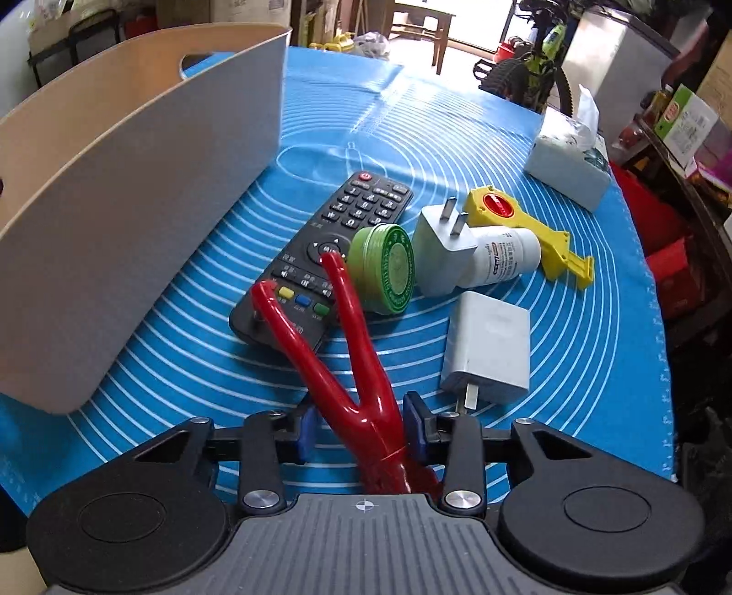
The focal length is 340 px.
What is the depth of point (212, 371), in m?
0.168
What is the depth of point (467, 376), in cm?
15.9
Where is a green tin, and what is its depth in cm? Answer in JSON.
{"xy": [384, 268], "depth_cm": 16.3}
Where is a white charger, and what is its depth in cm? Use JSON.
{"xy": [489, 352], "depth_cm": 16.4}
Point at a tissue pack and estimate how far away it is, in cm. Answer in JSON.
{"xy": [567, 160], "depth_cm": 26.8}
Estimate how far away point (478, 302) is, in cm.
17.8
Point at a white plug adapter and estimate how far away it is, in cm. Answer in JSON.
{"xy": [441, 249], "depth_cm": 17.7}
